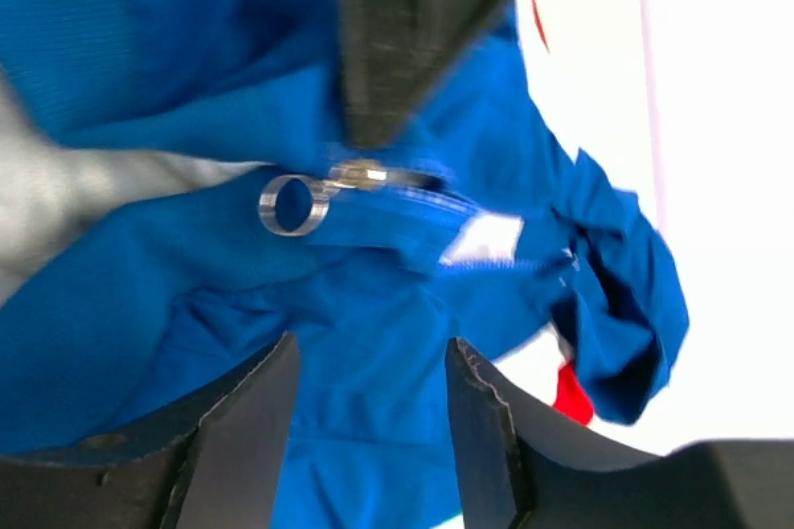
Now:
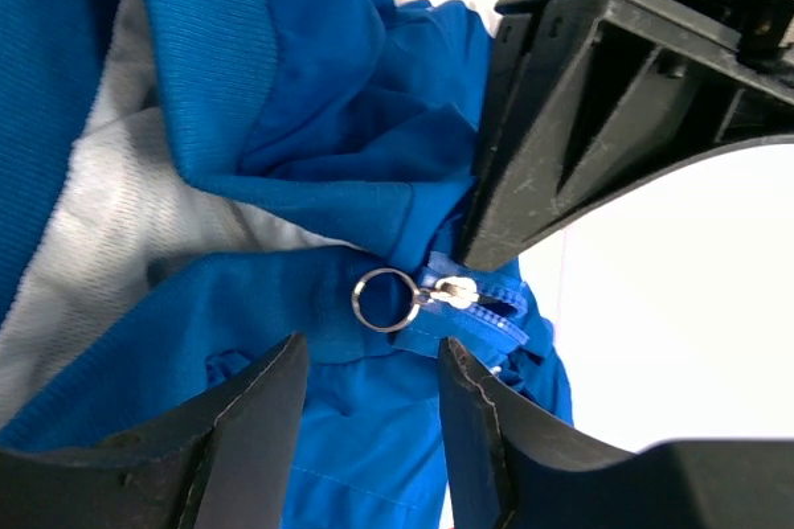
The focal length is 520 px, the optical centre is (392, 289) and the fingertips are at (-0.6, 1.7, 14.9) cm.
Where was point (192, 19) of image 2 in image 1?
out of view
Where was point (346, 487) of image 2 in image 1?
[360, 394]
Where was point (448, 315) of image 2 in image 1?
[361, 200]
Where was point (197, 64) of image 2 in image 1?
[26, 33]
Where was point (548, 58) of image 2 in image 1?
out of view
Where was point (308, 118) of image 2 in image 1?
[182, 48]
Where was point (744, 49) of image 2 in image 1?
out of view
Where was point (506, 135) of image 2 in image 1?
[341, 1]
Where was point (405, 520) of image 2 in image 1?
[432, 416]
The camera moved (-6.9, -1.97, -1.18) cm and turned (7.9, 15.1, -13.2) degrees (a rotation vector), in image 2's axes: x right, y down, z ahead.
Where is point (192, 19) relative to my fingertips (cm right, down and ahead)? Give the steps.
Match in image 1: out of view, so can't triangulate
Depth by eye: about 13.3 cm
Right of the camera = (x - centre x) * depth / focal length = (192 - 392) * 13.3 / 520 = -5.1 cm
Down from the camera = (y - centre y) * depth / focal length = (19 - 289) * 13.3 / 520 = -6.9 cm
From the fingertips = (right, down, depth) - fingertips = (-5.1, -6.9, 13.3) - (-0.6, 1.7, 14.9) = (-4.5, -8.6, -1.6) cm
Between the fingers? no
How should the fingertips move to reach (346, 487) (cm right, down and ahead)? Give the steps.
Match in image 1: (360, 394)
Lens distortion: small
Without the rotation = (360, 394) rotated by (-7.9, -15.1, 13.2) degrees = (179, 452)
Parallax in x = 179 - 346 = -167 px
Pixels from centre = 179 - 392 = -213 px
Depth = (focal length * move right - pixels from centre * move ahead) / parallax = (520 * (-6.9) - (-213) * (-1.18)) / (-167) = (-3588 - 251.34) / (-167) = -3839.34 / (-167) = 23.0 cm
Right of the camera = (x - centre x) * depth / focal length = (346 - 392) * 23.0 / 520 = -2.0 cm
Down from the camera = (y - centre y) * depth / focal length = (487 - 289) * 23.0 / 520 = 8.8 cm
From the fingertips = (right, down, depth) - fingertips = (-2.0, 8.8, 23.0) - (-0.6, 1.7, 14.9) = (-1.4, 7.1, 8.1) cm
Between the fingers? no
